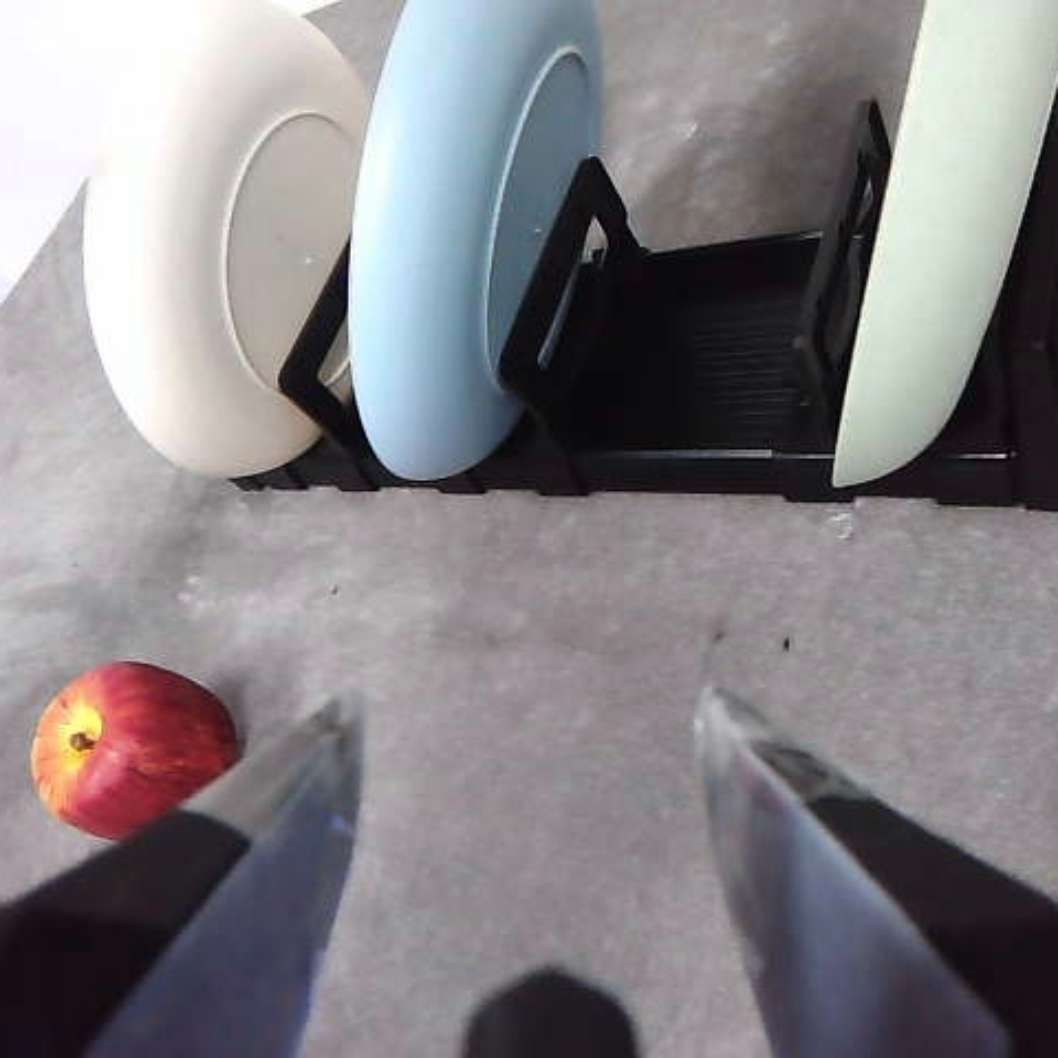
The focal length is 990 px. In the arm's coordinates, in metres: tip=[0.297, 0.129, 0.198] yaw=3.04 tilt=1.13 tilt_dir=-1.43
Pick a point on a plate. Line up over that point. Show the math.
Plate: at (217, 225)
Going straight down, the gripper lands at: (858, 1038)
Error right in the image: about -0.149 m
Error up in the image: about 0.262 m
Image right, in the arm's axes = (cos(yaw), sin(yaw)) = (cos(3.04), sin(3.04)) = (-0.995, 0.101)
Image up, in the arm's axes = (-sin(yaw), cos(yaw)) = (-0.101, -0.995)
Move = error right * image right + error up * image up = -0.149 * (-0.995, 0.101) + 0.262 * (-0.101, -0.995) = (0.122, -0.276) m
Target = tip + move = (0.297, 0.129) + (0.122, -0.276) = (0.419, -0.147) m
Distance to move = sqrt(0.122^2 + (-0.276)^2) = 0.302 m
Lined up before the move (within 0.02 m)? 0.302 >= 0.02, so no
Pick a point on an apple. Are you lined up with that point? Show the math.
Apple: at (133, 737)
Going straight down, the gripper lands at: (858, 1038)
Error right in the image: about -0.243 m
Error up in the image: about 0.121 m
Image right, in the arm's axes = (cos(yaw), sin(yaw)) = (cos(3.04), sin(3.04)) = (-0.995, 0.101)
Image up, in the arm's axes = (-sin(yaw), cos(yaw)) = (-0.101, -0.995)
Move = error right * image right + error up * image up = -0.243 * (-0.995, 0.101) + 0.121 * (-0.101, -0.995) = (0.230, -0.145) m
Target = tip + move = (0.297, 0.129) + (0.230, -0.145) = (0.527, -0.016) m
Distance to move = sqrt(0.230^2 + (-0.145)^2) = 0.272 m
Lined up (within 0.02 m)? 0.272 >= 0.02, so no
